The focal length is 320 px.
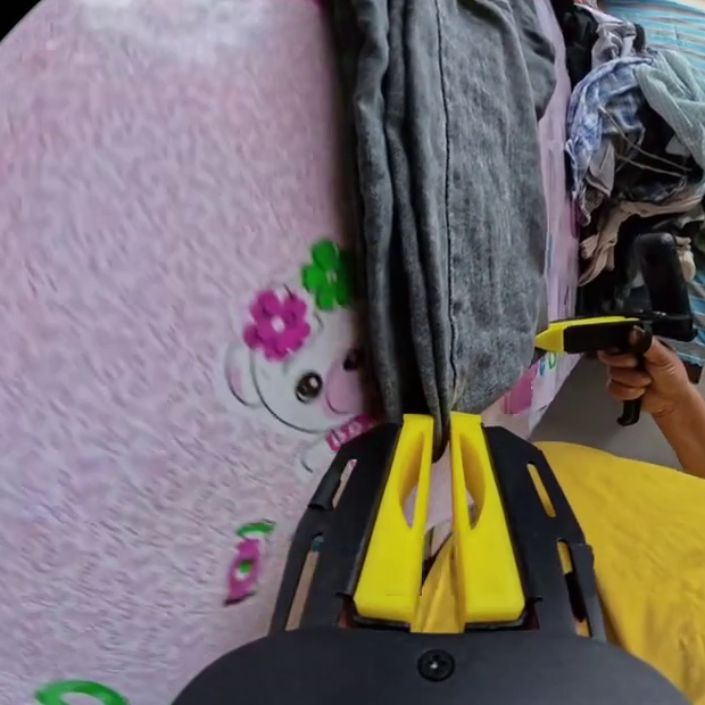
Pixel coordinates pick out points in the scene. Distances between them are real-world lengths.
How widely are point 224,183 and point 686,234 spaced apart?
1380 mm

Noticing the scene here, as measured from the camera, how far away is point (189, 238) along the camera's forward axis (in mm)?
100

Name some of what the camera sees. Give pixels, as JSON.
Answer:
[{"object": "gray jeans", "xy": [445, 118]}, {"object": "pink patterned bed sheet", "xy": [104, 323]}]

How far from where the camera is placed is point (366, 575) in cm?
6.0

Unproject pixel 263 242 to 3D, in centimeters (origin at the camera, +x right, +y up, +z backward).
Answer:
(-3.5, 4.2, -12.1)

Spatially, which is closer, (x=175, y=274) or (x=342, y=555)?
(x=342, y=555)

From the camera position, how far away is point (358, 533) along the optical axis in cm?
7.1

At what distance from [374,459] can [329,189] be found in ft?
0.383

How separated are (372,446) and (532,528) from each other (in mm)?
56

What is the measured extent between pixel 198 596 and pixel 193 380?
8.8cm

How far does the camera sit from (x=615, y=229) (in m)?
0.656

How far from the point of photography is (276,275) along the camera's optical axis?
0.420ft

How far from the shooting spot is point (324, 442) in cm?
15.7

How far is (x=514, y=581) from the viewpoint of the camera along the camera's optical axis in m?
0.051

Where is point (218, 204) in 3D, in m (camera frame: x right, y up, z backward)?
(-0.048, 0.053, -0.105)

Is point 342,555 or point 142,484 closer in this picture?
point 342,555

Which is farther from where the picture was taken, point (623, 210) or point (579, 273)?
point (579, 273)

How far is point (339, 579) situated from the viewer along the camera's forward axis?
0.195 feet
